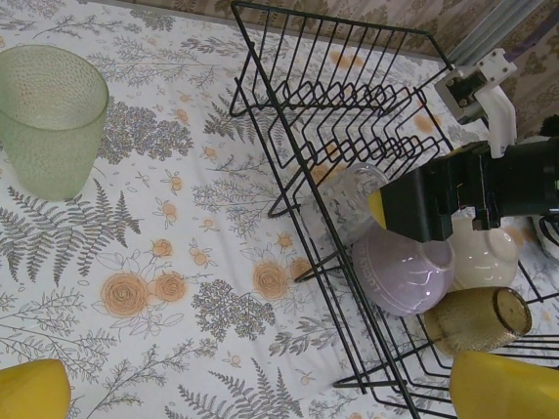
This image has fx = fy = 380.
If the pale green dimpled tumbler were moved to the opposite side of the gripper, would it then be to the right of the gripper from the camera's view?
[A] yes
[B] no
[A]
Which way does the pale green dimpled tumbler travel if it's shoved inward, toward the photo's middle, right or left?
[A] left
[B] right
[B]
